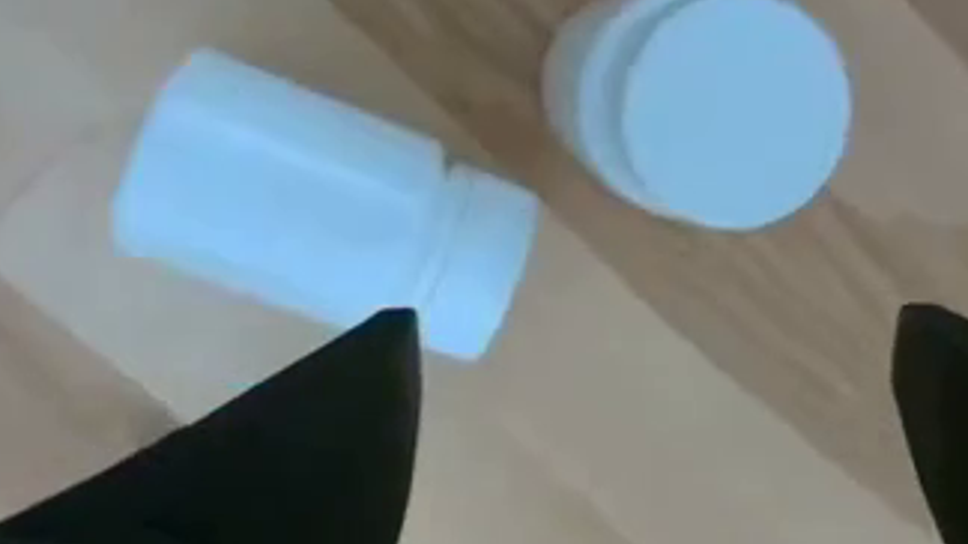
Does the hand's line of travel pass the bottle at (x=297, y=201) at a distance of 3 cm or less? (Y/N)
N
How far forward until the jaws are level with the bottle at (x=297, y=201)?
approx. 2.4 in
